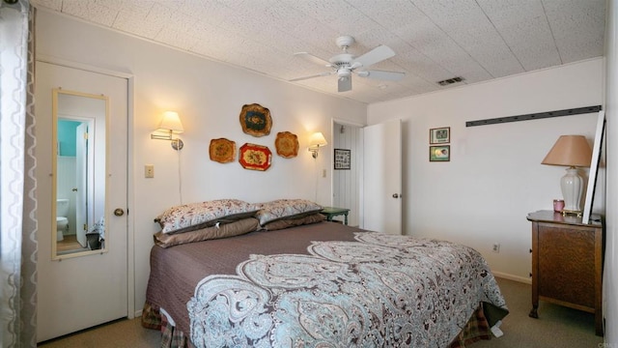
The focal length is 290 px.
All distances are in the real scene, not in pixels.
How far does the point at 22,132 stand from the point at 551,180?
4.70m

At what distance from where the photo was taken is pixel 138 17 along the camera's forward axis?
2264 mm

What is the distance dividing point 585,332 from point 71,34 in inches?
186

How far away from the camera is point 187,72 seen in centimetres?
288

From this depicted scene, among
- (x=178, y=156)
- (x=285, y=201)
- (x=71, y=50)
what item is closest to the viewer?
(x=71, y=50)

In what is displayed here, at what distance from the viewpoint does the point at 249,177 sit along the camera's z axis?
3.38 meters

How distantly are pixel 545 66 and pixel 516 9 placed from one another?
1.55m

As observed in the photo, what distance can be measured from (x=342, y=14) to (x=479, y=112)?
259cm

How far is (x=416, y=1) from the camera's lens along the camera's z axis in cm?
203

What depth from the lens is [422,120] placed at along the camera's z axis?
4.33 meters

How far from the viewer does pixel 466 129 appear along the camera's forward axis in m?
3.91

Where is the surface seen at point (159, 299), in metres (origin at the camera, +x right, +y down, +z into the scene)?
(-1.12, 0.94, 2.19)

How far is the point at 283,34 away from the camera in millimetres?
2504

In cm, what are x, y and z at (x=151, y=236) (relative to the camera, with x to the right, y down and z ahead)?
(-144, 57, 265)

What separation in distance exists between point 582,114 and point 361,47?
98.2 inches

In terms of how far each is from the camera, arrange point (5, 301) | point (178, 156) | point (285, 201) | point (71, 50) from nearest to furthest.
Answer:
point (5, 301), point (71, 50), point (178, 156), point (285, 201)

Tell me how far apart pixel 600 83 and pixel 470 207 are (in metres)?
1.84

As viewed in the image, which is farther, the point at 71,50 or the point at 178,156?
the point at 178,156

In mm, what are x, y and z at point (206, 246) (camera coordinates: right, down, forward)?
(-799, 559, 2266)

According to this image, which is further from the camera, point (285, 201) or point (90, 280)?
point (285, 201)

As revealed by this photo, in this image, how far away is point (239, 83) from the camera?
3.29 m

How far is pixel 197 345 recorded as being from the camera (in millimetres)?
1504

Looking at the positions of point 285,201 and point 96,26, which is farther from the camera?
point 285,201
